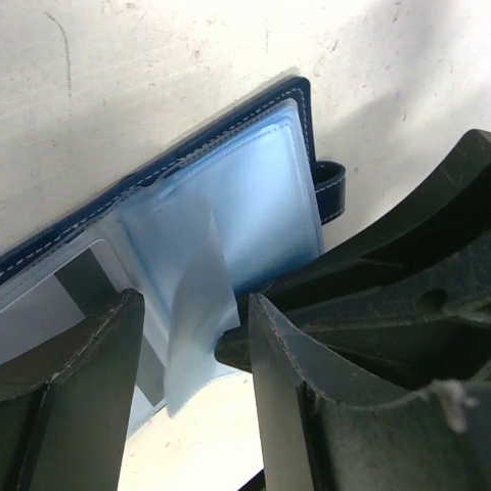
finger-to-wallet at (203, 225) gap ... 0.026 m.
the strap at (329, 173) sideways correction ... Right by 0.056 m.
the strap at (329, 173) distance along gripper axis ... 0.064 m.
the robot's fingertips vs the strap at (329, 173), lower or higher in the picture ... Lower.
